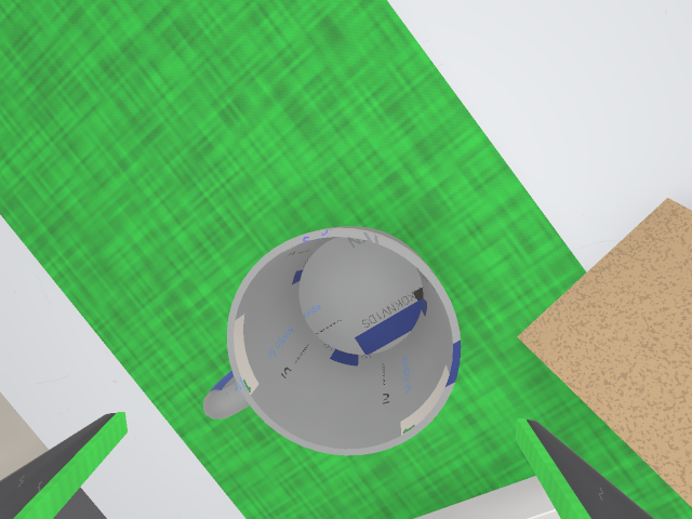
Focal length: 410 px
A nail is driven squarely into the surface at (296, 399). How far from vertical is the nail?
about 87 degrees
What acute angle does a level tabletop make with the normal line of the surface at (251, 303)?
about 2 degrees
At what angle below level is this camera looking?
about 79 degrees
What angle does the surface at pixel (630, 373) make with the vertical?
about 51 degrees
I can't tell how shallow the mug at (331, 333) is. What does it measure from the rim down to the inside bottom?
about 7 cm
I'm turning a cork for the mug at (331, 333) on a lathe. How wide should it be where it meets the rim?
about 7 cm
